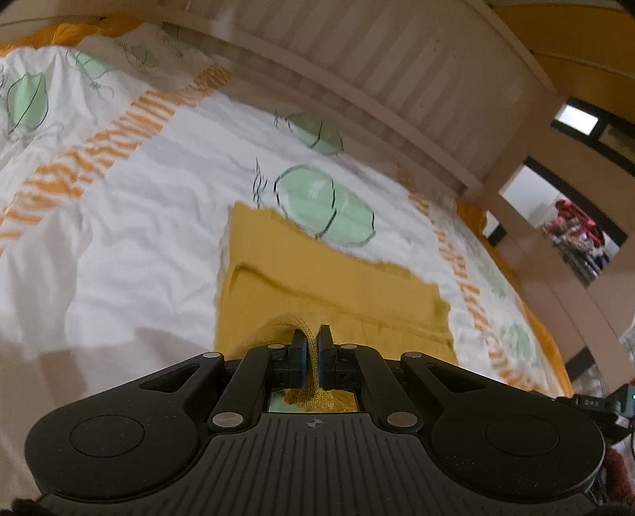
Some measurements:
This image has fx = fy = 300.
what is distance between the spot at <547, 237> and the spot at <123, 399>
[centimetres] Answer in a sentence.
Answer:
The Euclidean distance from the spot at <547, 237> to the spot at <123, 399> measures 190.0 centimetres.
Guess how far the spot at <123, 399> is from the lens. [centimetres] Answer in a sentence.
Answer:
The spot at <123, 399> appears at a camera distance of 6.0 centimetres.
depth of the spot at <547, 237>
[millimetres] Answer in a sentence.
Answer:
The estimated depth of the spot at <547, 237> from the camera is 1323 millimetres.
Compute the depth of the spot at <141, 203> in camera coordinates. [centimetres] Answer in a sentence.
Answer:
Seen from the camera, the spot at <141, 203> lies at a depth of 31.6 centimetres.
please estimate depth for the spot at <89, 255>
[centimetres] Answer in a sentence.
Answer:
Relative to the camera, the spot at <89, 255> sits at a depth of 22.8 centimetres.
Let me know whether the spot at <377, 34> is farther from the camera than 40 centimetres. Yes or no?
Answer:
Yes.
